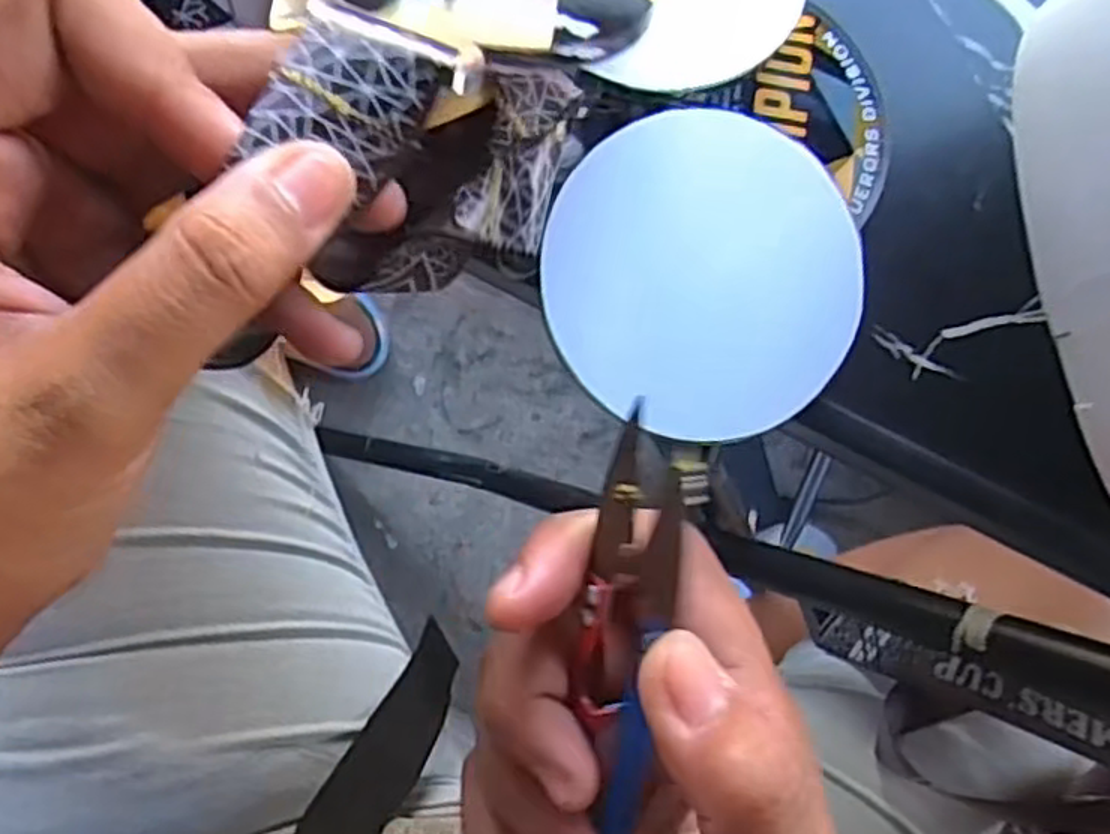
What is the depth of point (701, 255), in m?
0.206
